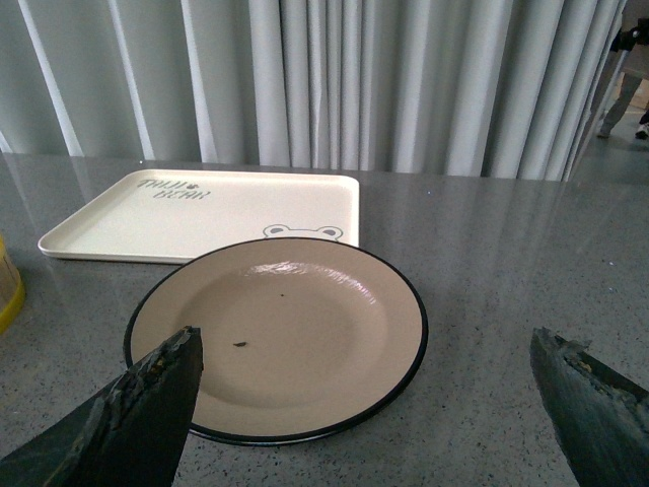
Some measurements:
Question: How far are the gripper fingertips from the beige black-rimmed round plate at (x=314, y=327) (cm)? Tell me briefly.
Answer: I estimate 24.8 centimeters.

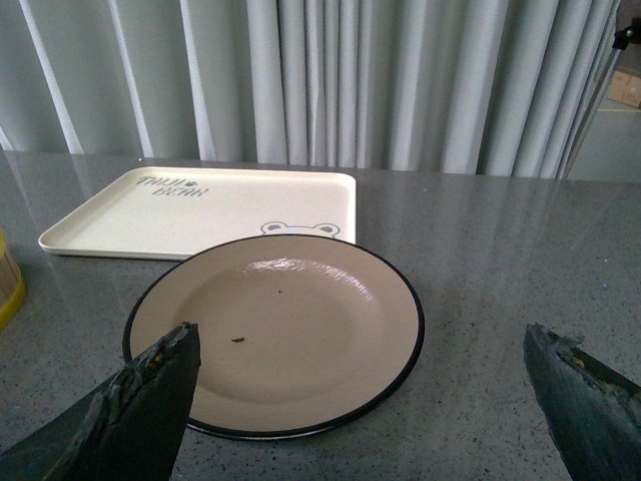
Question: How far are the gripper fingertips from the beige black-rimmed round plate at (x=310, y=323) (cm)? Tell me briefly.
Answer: I estimate 24.8 centimeters.

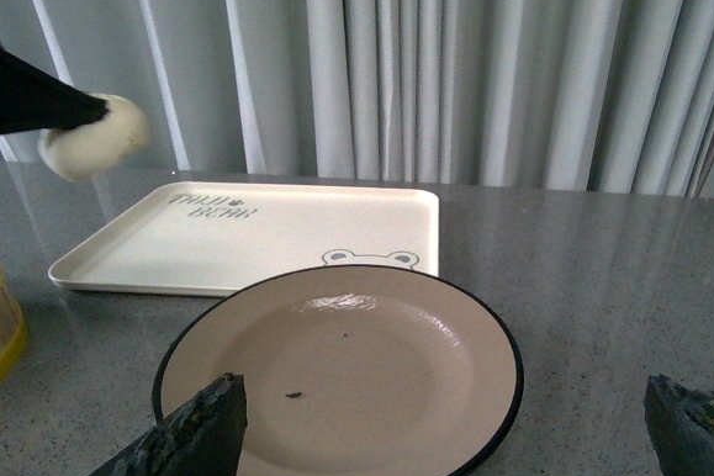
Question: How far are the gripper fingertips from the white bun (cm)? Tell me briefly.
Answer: I estimate 28.7 centimeters.

